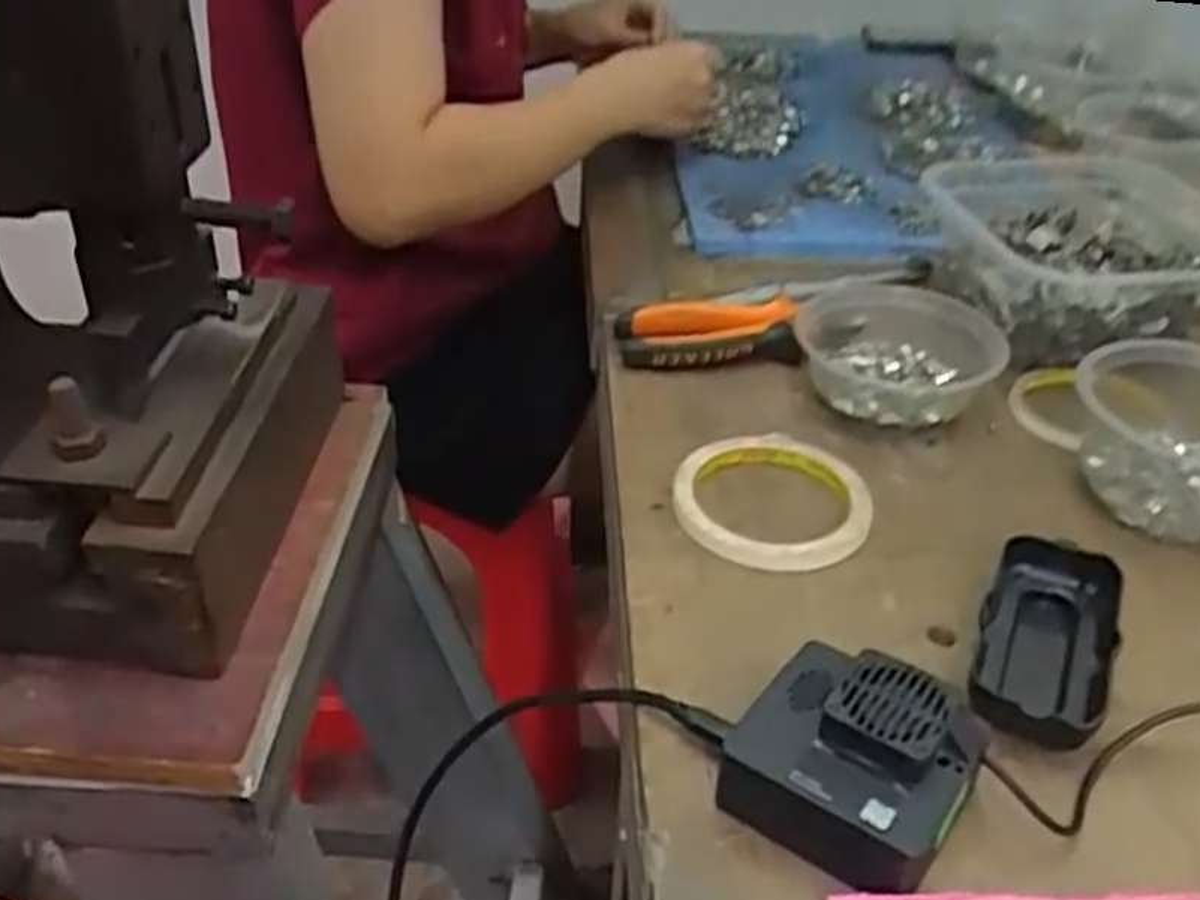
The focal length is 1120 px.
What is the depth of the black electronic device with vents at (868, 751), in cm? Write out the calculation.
Endpoints: (743, 714), (949, 834)
Physical size ≈ 8.8 cm
Apparent size = √((949 - 743)² + (834 - 714)²) = 238 px
Distance = focal length × physical size / apparent size = 1120 × 8.8 / 238 = 41.4 cm
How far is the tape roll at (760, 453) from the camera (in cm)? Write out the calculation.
Endpoints: (672, 505), (873, 506)
Physical size ≈ 10.1 cm
Apparent size = √((873 - 672)² + (506 - 505)²) = 201 px
Distance = focal length × physical size / apparent size = 1120 × 10.1 / 201 = 56.3 cm
